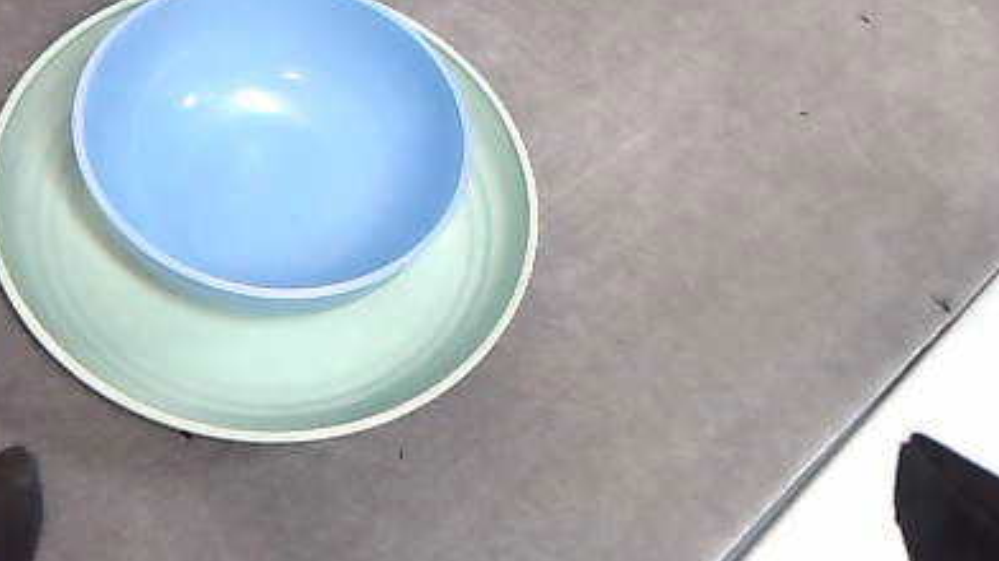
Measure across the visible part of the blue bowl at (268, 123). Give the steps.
Real span ≈ 13.7 cm
Edge pixels: (74, 112), (465, 163)
Apparent span = √((465 - 74)² + (163 - 112)²) = 394 px
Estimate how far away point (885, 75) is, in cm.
57.0
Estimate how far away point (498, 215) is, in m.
0.452
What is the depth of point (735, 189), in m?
0.509
